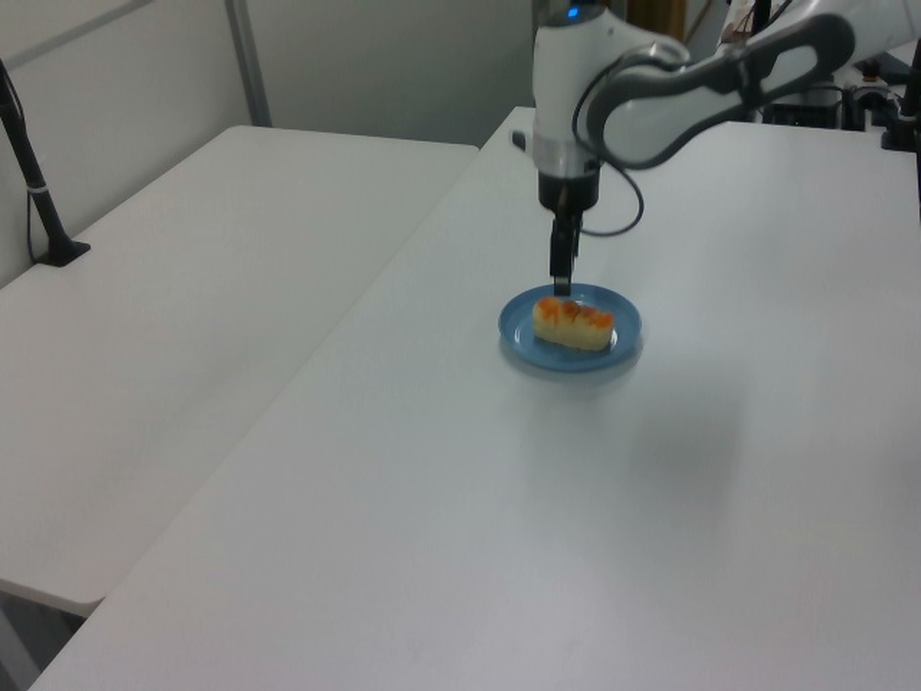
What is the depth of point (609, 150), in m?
0.904
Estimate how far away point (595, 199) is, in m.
1.073
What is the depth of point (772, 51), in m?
0.822
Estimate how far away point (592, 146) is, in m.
1.009
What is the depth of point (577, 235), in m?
1.097
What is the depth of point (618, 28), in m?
0.937
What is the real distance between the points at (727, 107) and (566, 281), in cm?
32.0
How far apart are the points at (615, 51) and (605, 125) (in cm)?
11.3
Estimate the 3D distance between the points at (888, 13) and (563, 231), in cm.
41.0
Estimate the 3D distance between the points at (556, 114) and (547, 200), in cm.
11.8
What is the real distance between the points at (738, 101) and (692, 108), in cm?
4.4
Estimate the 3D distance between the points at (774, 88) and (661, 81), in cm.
10.7
